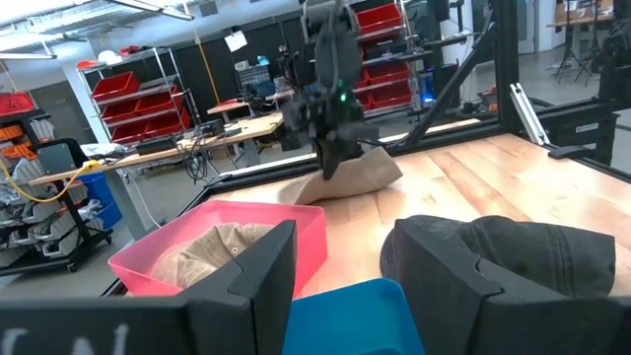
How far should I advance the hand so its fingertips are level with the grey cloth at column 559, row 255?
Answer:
Estimated 15 centimeters.
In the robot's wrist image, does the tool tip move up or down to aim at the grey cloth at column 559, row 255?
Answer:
The gripper should go down.
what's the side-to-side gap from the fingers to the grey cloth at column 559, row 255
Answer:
Should be 20 centimeters right.
